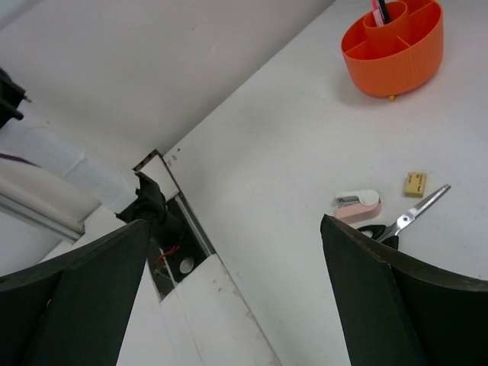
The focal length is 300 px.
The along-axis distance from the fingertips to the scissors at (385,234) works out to 11.9 cm.
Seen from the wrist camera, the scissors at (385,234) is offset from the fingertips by 18.8 cm to the right.
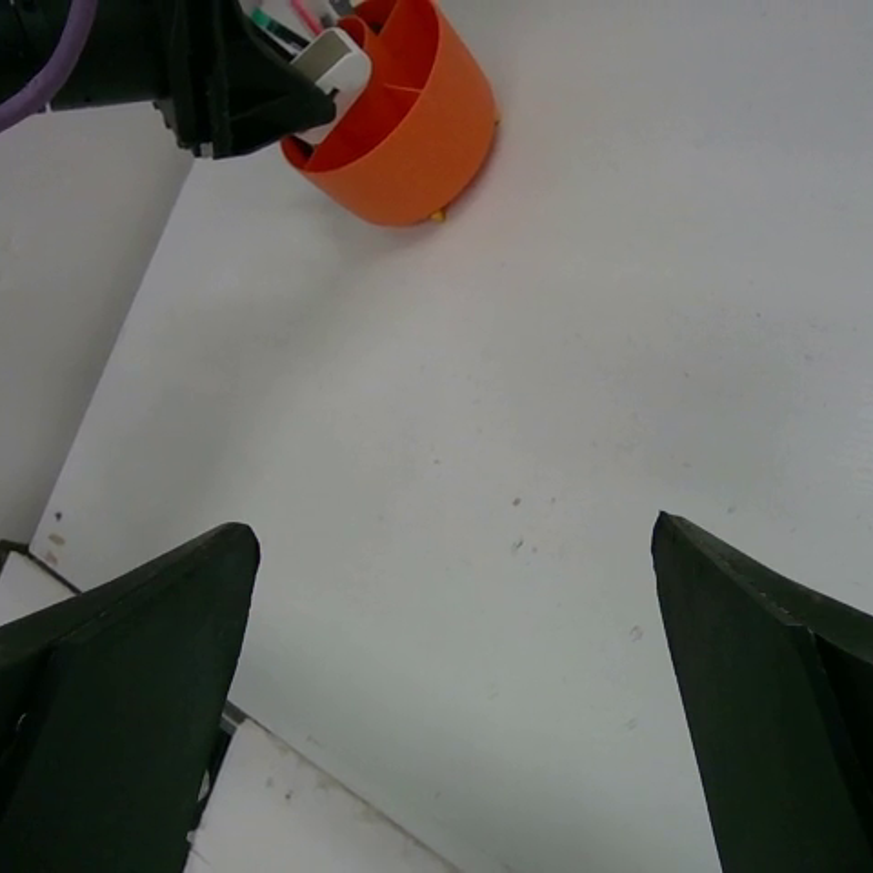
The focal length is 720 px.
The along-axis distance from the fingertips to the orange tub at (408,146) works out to 37.2 cm.
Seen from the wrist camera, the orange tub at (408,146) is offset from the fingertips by 3.9 cm to the left.
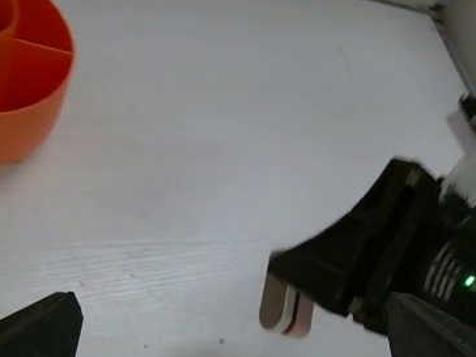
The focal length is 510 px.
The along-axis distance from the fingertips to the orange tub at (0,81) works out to 25.3 cm.
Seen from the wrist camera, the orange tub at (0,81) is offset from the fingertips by 18.1 cm to the left.
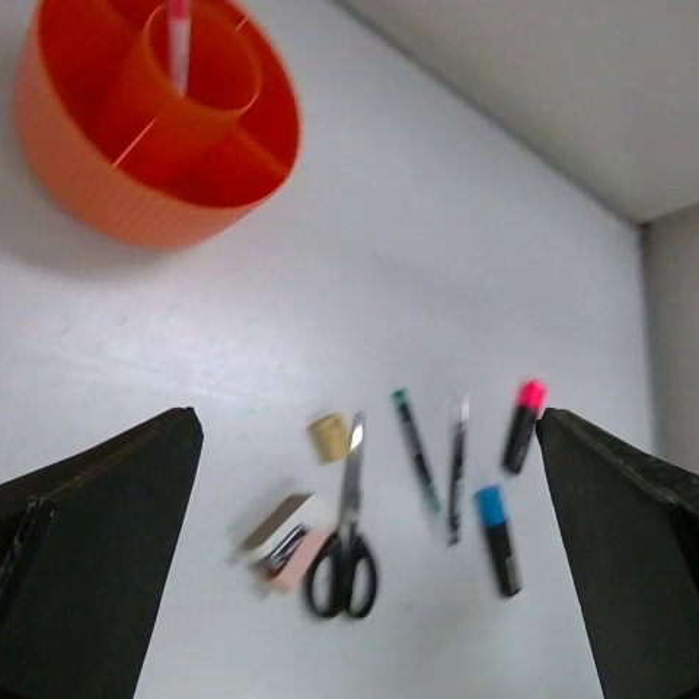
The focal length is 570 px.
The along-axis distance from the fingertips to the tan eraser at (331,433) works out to 14.7 cm.
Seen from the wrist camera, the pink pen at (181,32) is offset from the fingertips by 10.2 cm to the left.
